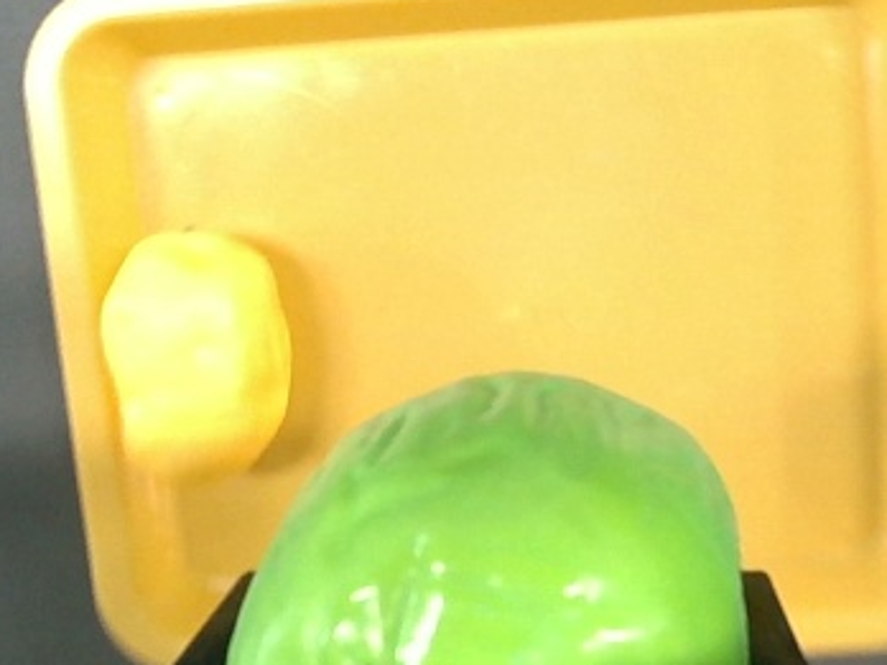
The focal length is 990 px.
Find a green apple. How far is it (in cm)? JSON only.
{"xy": [488, 658], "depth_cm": 10.5}
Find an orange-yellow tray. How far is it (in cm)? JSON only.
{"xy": [658, 171], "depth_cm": 37.1}
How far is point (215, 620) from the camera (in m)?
0.139
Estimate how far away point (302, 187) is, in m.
0.375
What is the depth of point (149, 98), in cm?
37.2
